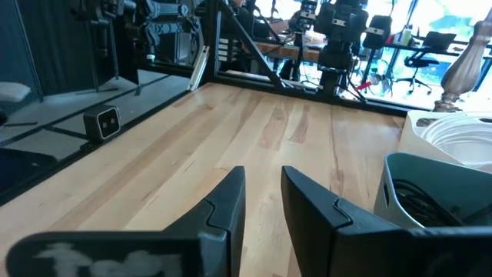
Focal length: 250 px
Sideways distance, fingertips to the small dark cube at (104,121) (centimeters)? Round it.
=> left: 24 cm
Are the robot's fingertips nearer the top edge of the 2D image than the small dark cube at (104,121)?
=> no
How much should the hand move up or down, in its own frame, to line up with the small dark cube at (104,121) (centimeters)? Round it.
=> down: 6 cm
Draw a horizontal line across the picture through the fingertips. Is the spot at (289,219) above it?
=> no
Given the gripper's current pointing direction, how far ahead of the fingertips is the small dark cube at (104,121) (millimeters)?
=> 282 mm
